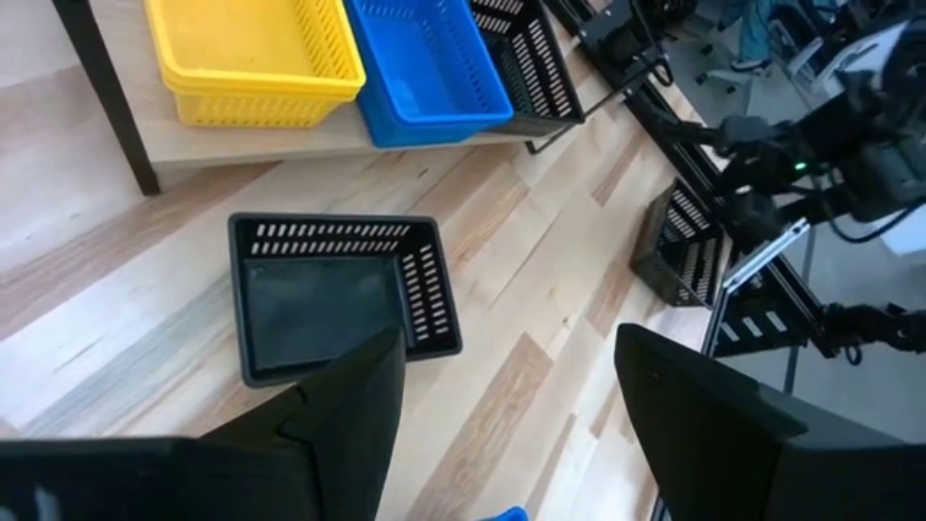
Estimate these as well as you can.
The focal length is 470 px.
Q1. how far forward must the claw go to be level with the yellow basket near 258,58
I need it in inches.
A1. 10 inches.

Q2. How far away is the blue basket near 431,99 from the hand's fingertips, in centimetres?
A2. 37 centimetres.

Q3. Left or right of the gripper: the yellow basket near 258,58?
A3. Left.

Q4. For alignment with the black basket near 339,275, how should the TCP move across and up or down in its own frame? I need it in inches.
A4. Left by 5 inches, down by 3 inches.

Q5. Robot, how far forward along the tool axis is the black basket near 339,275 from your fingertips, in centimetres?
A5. 26 centimetres.

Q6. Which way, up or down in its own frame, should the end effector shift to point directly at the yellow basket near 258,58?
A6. Up.

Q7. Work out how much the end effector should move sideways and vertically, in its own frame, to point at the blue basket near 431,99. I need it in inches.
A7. Left by 2 inches, up by 2 inches.

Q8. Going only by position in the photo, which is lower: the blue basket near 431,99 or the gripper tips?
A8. The gripper tips.

